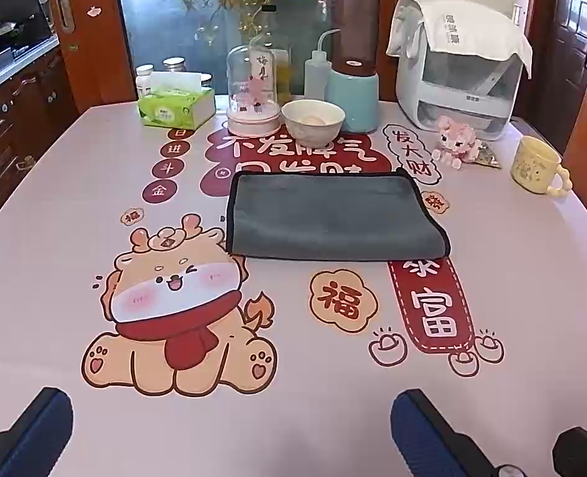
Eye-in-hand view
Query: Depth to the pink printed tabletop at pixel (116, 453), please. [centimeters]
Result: That's 28.5 cm.
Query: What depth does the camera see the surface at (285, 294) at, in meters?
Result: Close to 0.440 m.
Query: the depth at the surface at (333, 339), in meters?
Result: I'd estimate 0.399 m.
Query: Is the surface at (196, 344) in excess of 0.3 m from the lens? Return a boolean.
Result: true
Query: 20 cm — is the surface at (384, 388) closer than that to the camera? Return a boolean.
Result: false
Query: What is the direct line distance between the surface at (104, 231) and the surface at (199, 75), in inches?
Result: It's about 15.0 in.
